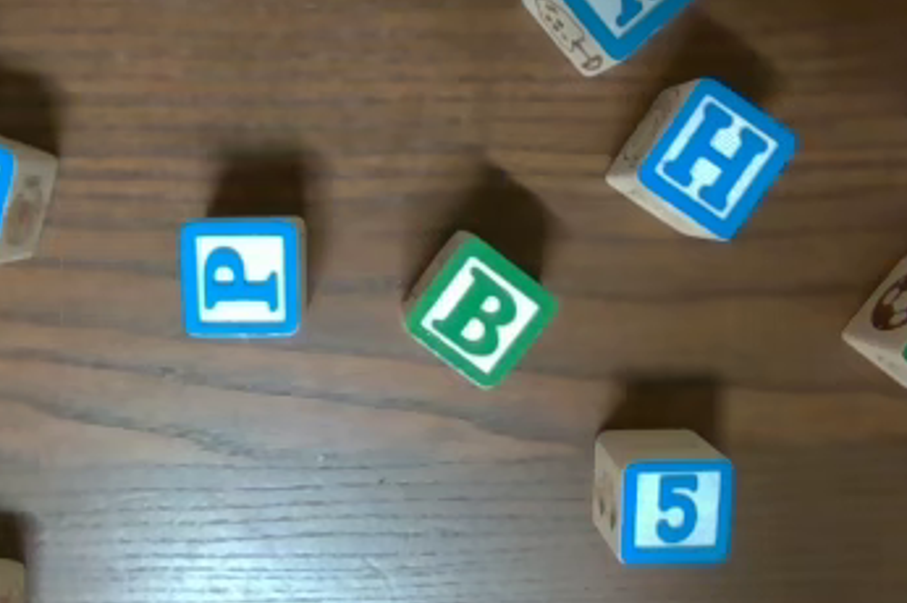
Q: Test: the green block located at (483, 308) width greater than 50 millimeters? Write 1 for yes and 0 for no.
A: 0
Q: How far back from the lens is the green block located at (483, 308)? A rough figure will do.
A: About 220 millimeters.
